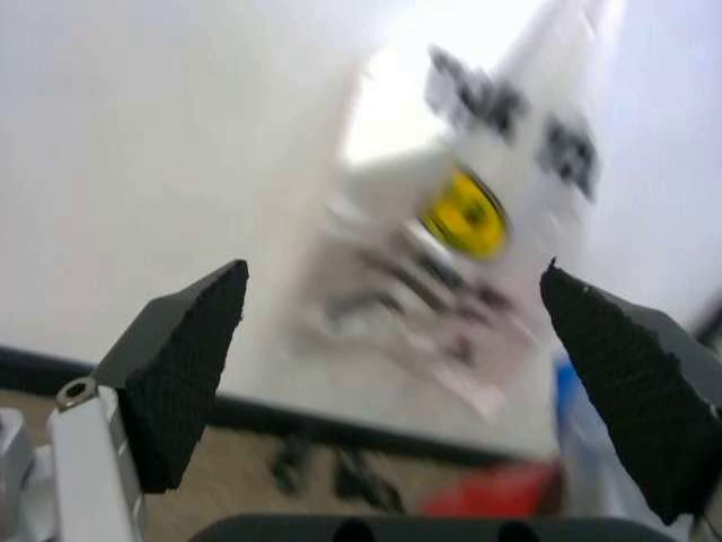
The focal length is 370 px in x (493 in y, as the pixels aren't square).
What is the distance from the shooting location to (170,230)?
349mm

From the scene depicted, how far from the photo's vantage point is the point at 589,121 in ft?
1.091

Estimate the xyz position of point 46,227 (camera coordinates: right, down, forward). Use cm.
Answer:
(-28.2, -3.2, 32.6)

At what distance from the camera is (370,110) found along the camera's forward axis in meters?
0.284

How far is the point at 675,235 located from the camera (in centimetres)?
48.0

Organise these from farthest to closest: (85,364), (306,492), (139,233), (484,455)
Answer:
(484,455)
(306,492)
(85,364)
(139,233)

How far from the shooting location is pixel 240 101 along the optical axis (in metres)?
0.300

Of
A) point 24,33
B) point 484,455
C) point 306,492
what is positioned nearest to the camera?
point 24,33

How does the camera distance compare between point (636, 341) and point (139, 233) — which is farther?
point (139, 233)

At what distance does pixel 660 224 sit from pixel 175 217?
0.571 meters

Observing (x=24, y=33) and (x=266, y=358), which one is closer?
(x=24, y=33)

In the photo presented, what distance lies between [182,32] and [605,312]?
29.7 cm

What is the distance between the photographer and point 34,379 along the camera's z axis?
412 mm

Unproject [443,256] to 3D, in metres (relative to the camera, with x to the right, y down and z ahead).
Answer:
(0.091, -0.014, 0.396)

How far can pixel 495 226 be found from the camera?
376 millimetres

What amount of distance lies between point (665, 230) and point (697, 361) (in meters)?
0.513

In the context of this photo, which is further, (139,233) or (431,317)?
(431,317)

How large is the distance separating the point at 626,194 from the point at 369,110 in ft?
1.112

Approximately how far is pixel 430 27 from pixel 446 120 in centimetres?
5.3

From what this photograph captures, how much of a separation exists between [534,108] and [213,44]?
275mm

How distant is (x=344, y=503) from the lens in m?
0.540

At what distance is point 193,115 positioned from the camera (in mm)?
299

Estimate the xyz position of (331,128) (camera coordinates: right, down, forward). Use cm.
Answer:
(-2.5, -9.6, 32.2)
